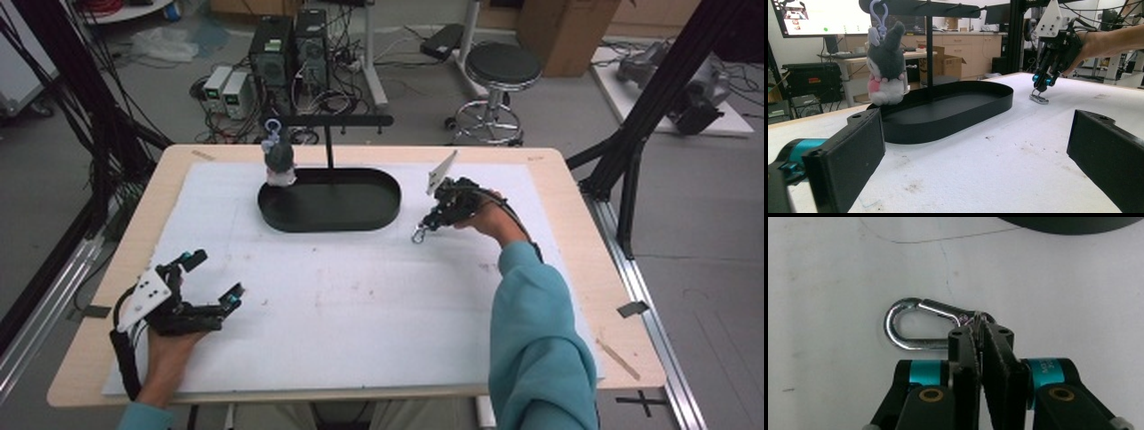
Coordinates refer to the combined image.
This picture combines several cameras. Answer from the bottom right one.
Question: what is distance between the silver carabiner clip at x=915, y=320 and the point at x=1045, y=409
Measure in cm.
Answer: 7.9 cm

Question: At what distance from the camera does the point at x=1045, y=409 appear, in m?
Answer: Looks like 0.063 m.

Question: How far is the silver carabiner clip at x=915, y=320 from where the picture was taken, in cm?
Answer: 12.9 cm or so.

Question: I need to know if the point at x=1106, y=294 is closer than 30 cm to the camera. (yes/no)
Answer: yes

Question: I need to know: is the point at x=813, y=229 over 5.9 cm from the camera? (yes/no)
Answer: yes

